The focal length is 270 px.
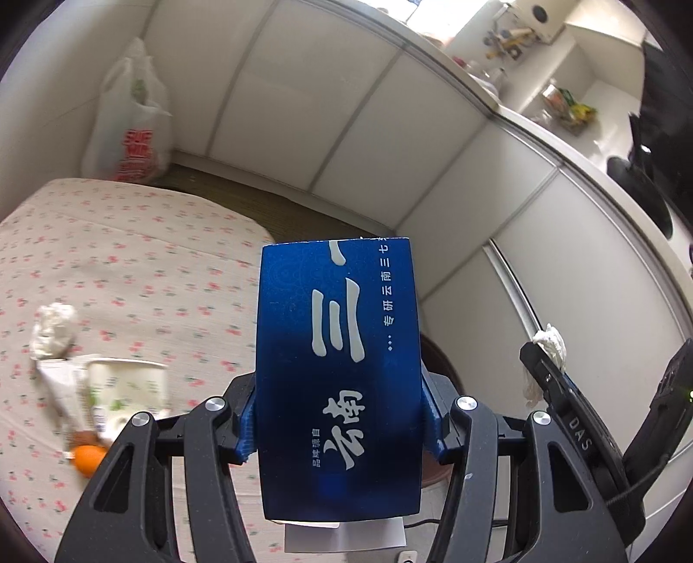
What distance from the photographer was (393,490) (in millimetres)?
72

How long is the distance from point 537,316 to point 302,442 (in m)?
0.60

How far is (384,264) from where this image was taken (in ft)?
0.31

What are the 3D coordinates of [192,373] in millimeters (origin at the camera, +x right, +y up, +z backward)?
(-156, -91, -236)

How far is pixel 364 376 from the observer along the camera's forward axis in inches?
3.32

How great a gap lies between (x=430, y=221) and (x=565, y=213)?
51.1cm

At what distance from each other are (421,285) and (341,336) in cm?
83.0

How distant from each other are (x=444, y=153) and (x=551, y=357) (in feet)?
2.95

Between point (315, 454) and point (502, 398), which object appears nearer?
point (315, 454)

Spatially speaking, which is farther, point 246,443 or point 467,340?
point 467,340

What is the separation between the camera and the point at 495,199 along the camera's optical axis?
0.66m

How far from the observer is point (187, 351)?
0.25 m

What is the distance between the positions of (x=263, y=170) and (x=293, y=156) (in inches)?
4.60

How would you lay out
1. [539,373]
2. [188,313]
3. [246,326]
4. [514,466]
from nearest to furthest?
[514,466], [539,373], [188,313], [246,326]

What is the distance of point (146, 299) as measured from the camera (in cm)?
24.8

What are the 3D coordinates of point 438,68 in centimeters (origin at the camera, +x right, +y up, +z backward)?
(30.2, 68.3, -58.4)

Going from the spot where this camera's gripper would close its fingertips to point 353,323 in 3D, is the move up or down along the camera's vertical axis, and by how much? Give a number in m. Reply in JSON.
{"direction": "up", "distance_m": 0.022}

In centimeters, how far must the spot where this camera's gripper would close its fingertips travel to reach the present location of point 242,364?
18.9

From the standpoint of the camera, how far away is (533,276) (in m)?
0.51

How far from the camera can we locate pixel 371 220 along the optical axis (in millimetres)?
1063

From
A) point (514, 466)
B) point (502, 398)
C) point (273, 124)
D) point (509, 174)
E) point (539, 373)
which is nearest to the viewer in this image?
point (514, 466)

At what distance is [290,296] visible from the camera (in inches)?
3.60

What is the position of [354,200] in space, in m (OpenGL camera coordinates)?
(0.049, 0.330, -0.983)

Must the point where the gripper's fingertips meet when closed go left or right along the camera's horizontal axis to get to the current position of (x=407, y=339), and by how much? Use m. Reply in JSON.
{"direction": "right", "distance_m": 0.023}

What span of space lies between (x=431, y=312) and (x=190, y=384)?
716mm

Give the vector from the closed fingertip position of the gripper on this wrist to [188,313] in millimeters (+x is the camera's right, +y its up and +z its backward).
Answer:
(-177, 3, -141)
